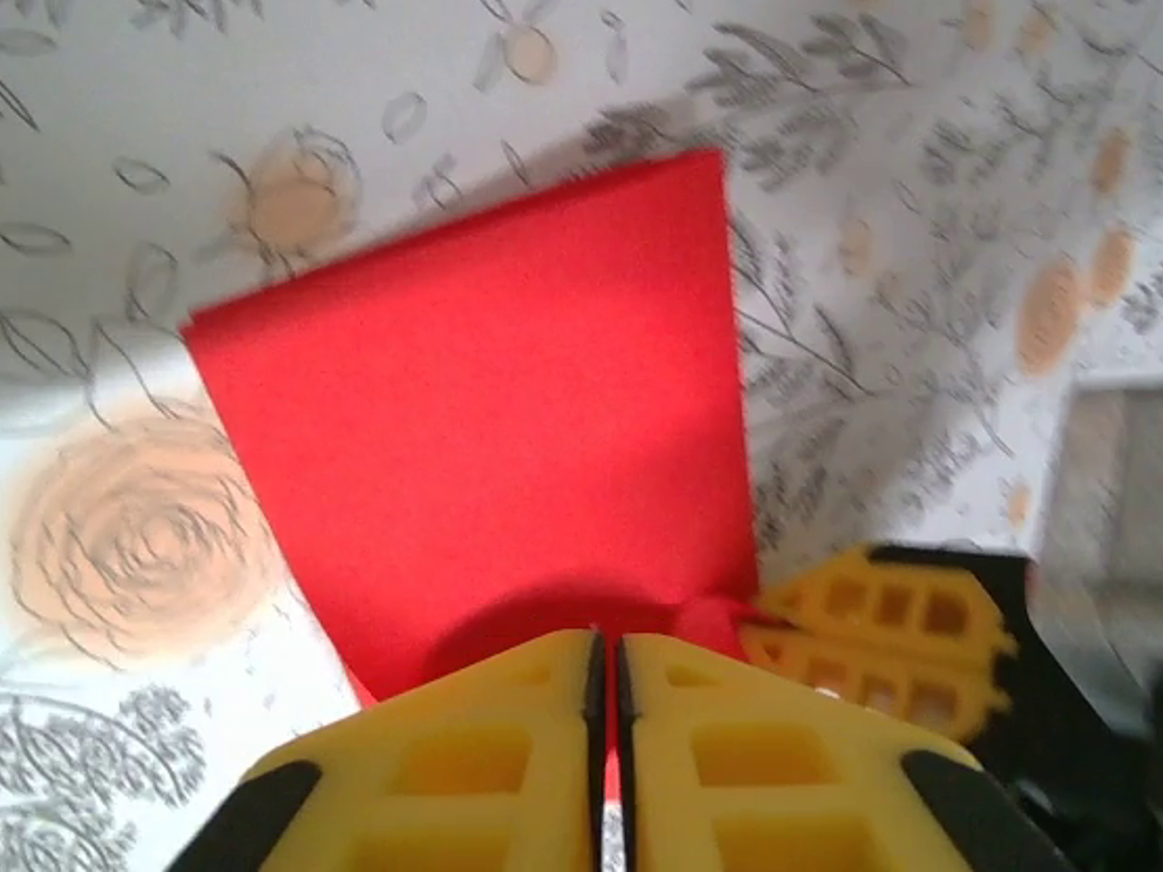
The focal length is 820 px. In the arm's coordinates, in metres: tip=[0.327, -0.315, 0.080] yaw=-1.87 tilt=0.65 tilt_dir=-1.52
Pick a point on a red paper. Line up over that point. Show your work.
Red paper: pixel (485, 416)
Spot straight below the gripper: (401, 500)
Offset right in the picture ≈ 0.016 m
Offset up in the picture ≈ 0.012 m
Picture right, in the arm's axes = (cos(yaw), sin(yaw)) = (cos(-1.87), sin(-1.87)) = (-0.295, -0.956)
Picture up, in the arm's axes = (-sin(yaw), cos(yaw)) = (0.956, -0.295)
Move = offset right × picture right + offset up × picture up = 0.016 × (-0.295, -0.956) + 0.012 × (0.956, -0.295) = (0.007, -0.019) m
Goal = tip + move = (0.327, -0.315) + (0.007, -0.019) = (0.334, -0.334) m
Length of the move = √(0.007² + (-0.019)²) = 0.02025 m
Lined up before the move (within 0.02 m)? 0.02025 ≥ 0.02, so no
